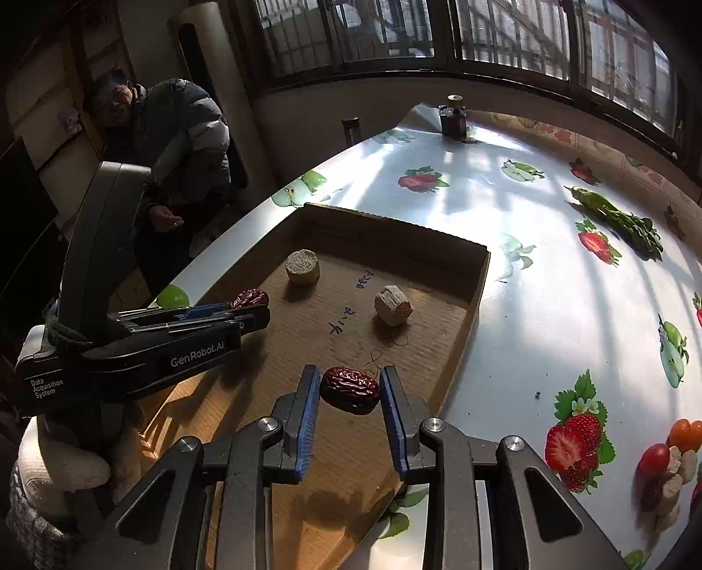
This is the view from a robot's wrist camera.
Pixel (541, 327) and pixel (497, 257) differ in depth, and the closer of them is pixel (541, 327).
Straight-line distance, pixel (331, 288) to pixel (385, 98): 1311 mm.
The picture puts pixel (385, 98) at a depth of 1054 mm.
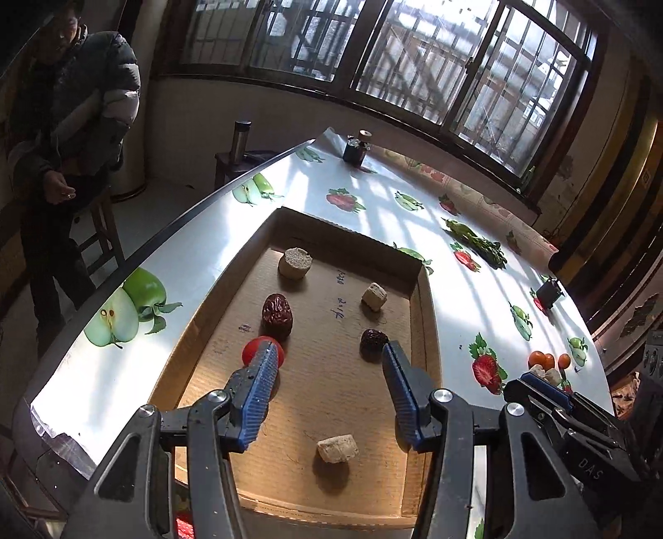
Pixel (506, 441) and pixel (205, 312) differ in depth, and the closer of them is pixel (506, 441).
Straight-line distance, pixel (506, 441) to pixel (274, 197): 405 mm.
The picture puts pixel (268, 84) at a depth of 1058 mm.
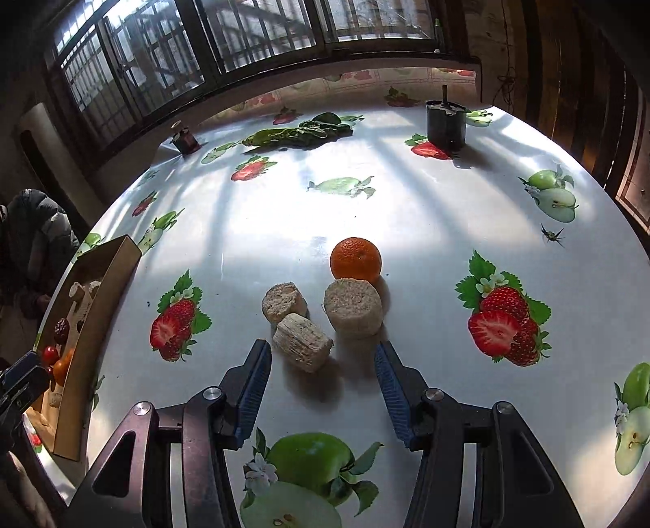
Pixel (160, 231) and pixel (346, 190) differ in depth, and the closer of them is pixel (346, 190).
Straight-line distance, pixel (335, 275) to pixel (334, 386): 72 mm.
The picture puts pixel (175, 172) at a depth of 466 mm.
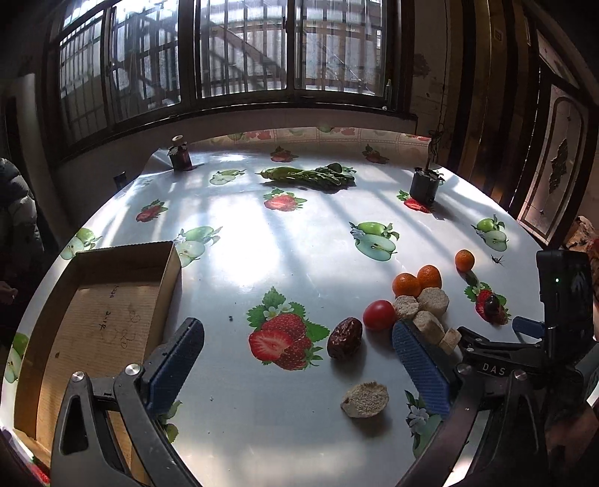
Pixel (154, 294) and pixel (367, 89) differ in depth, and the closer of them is pixel (154, 294).
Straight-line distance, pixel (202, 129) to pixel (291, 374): 1320 mm.
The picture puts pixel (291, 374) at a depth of 177 mm.
